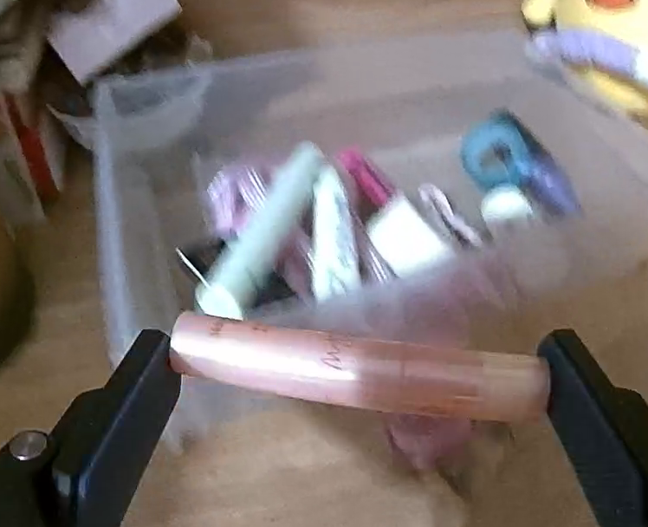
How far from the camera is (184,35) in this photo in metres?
0.307

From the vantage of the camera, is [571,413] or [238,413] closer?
[571,413]

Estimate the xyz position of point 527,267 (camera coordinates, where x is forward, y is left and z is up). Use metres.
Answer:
(0.198, -0.079, -0.003)

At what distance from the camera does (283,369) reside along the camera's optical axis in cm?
11.0

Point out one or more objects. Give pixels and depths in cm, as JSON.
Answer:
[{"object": "pink tube", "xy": [359, 369], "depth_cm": 10.8}]

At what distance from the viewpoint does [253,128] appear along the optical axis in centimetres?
29.1

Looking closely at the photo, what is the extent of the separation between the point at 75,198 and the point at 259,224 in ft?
0.535

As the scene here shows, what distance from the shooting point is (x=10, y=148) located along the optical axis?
0.805 ft

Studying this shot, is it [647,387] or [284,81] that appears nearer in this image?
[647,387]

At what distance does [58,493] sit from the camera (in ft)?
0.227

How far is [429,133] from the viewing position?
0.339 metres

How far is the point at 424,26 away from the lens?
0.401 metres

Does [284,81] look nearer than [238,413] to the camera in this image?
No

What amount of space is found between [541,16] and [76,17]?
0.367 metres

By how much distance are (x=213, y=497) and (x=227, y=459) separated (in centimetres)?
1.7

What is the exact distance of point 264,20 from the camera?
1.169 ft

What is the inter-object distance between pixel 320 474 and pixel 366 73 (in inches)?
8.38

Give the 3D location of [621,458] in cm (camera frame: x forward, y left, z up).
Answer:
(7.1, -4.6, -3.2)
